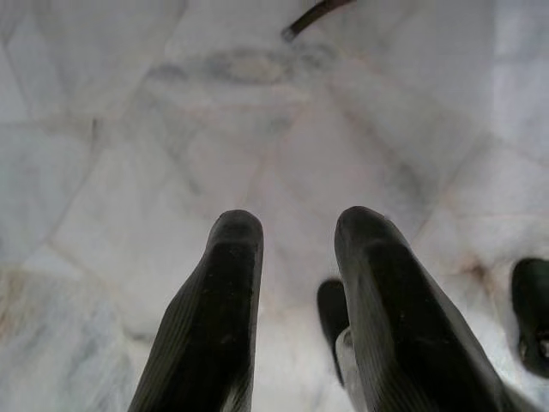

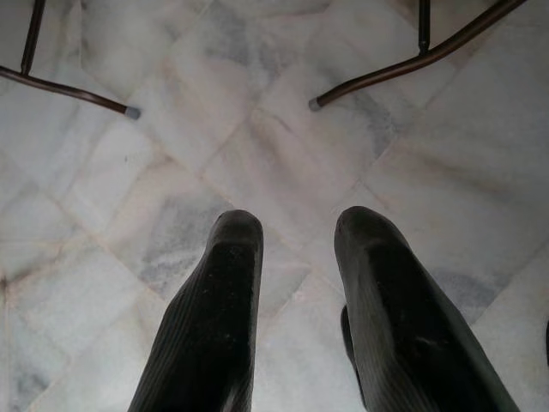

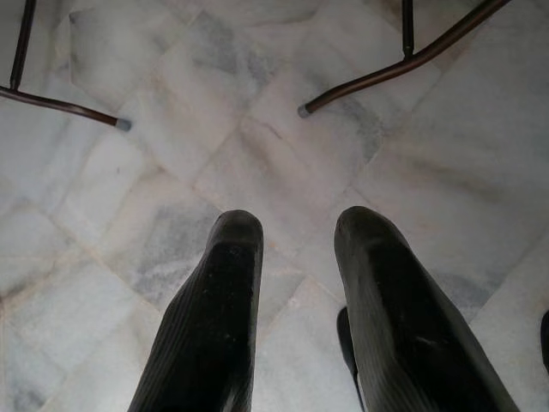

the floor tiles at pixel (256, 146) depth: 76.3 cm
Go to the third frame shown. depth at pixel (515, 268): 63.9 cm
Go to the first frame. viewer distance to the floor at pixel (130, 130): 74.0 cm
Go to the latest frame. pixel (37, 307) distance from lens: 79.1 cm
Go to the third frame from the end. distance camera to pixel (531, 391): 59.7 cm
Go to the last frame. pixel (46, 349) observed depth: 76.9 cm
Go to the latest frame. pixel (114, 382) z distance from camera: 72.8 cm
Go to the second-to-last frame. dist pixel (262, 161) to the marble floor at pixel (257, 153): 1.9 cm
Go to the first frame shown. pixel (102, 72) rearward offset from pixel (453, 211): 16.3 cm
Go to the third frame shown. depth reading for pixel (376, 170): 70.7 cm
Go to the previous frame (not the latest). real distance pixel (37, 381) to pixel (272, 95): 80.7 cm
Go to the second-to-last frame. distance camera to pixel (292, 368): 67.0 cm
